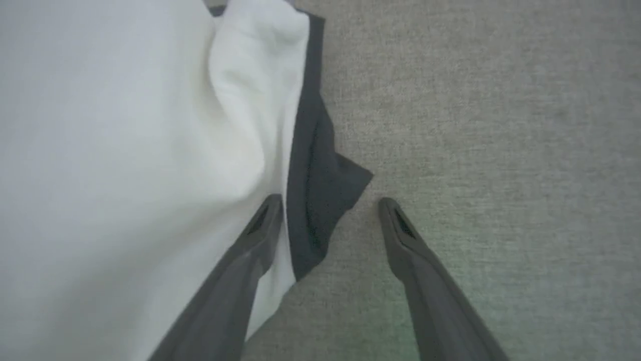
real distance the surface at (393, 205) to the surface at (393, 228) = 0.5 inches.
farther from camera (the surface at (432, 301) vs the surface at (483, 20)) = The surface at (483, 20).
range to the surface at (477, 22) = 4.3 inches.
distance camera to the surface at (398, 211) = 3.6 inches.
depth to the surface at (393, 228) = 3.4 inches.
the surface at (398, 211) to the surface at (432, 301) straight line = 1.4 inches.
